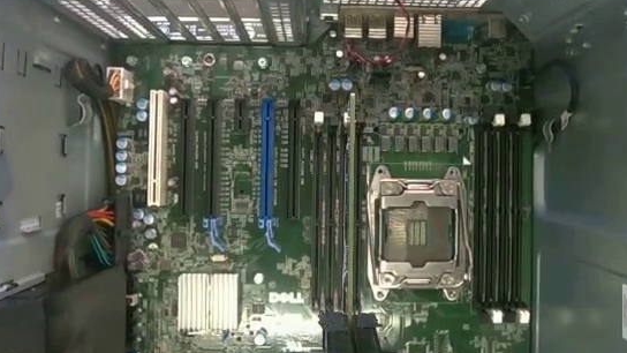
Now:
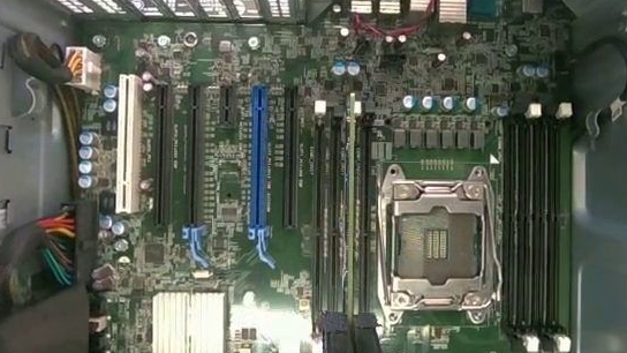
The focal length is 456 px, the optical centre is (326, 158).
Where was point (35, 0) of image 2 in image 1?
[83, 30]
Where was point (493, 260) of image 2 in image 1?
[465, 246]
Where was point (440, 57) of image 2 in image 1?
[420, 74]
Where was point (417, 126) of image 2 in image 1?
[401, 133]
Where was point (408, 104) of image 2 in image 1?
[393, 114]
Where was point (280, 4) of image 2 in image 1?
[285, 31]
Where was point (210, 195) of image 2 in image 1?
[225, 191]
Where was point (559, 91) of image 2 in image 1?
[522, 103]
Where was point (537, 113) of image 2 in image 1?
[501, 122]
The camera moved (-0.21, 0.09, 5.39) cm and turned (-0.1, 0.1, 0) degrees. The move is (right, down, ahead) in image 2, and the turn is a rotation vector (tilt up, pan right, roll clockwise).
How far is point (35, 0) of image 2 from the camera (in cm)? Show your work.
Same point in image 1: (83, 30)
Lens distortion: small
With the camera's turn undone = (83, 30) rotated by (0.1, -0.1, 0) degrees = (82, 29)
Disparity in x = 82 - 35 = 47 px
Pixels from centre = 82 - 326 = -244 px
Depth = (focal length * move right - pixels from centre * move ahead) / disparity = (456 * (-0.21) - (-244) * 5.39) / 47 = (-95.76 - (-1315.16)) / 47 = 1219.4 / 47 = 25.9 cm
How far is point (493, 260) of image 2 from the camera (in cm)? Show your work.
Same point in image 1: (465, 246)
Lens distortion: small
With the camera's turn undone = (465, 246) rotated by (0.1, -0.1, 0) degrees = (464, 245)
Disparity in x = 464 - 493 = -29 px
Pixels from centre = 464 - 326 = 138 px
Depth = (focal length * move right - pixels from centre * move ahead) / disparity = (456 * (-0.21) - 138 * 5.39) / (-29) = (-95.76 - 743.82) / (-29) = -839.58 / (-29) = 29.0 cm
